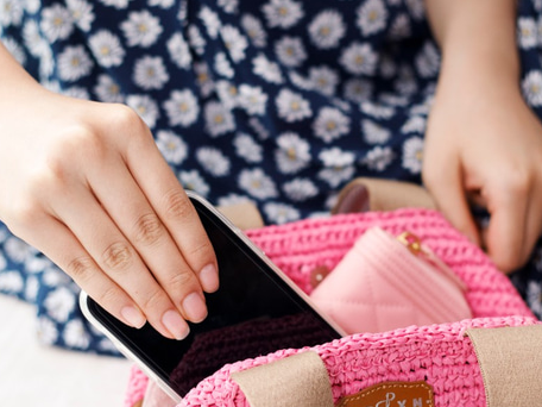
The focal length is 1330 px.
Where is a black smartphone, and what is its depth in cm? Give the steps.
Position in the image: (228, 319)
Endpoints: (121, 350), (300, 290)
Apparent size = sqrt((300 - 121)^2 + (350 - 290)^2) = 189 px
Real size ≈ 8.9 cm
Distance from the camera = focal length * real size / apparent size = 1330 * 8.9 / 189 = 62.6 cm
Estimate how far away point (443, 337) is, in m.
0.60
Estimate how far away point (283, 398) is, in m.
0.57
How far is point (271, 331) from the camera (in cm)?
63.8
